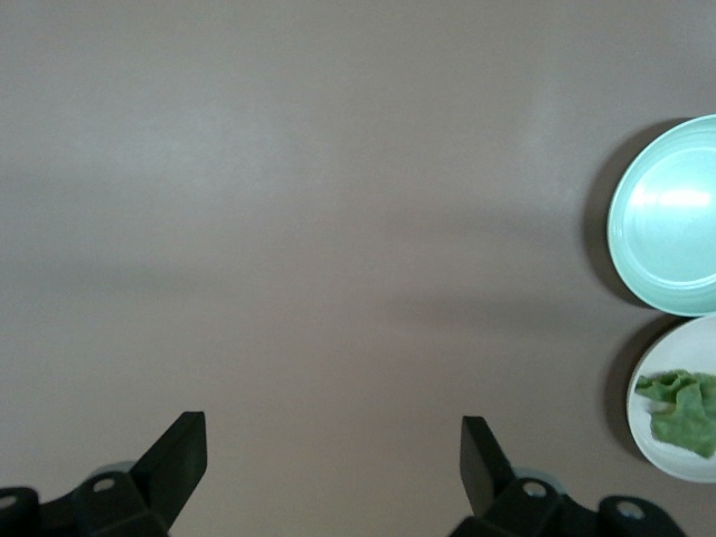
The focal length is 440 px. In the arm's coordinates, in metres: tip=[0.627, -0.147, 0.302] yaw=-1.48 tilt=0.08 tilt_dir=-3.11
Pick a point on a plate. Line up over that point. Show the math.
Plate: pixel (662, 212)
Spot straight below the gripper: (353, 284)
Error right in the picture ~ 0.320 m
Error up in the picture ~ 0.072 m
Picture right, in the arm's axes = (cos(yaw), sin(yaw)) = (cos(-1.48), sin(-1.48)) = (0.091, -0.996)
Picture up, in the arm's axes = (-sin(yaw), cos(yaw)) = (0.996, 0.091)
Move = error right * picture right + error up * picture up = 0.320 * (0.091, -0.996) + 0.072 * (0.996, 0.091) = (0.101, -0.312) m
Target = tip + move = (0.627, -0.147) + (0.101, -0.312) = (0.728, -0.459) m
Length of the move = sqrt(0.101**2 + (-0.312)**2) = 0.328 m
Lined up to begin with (within 0.02 m)? 0.328 >= 0.02, so no
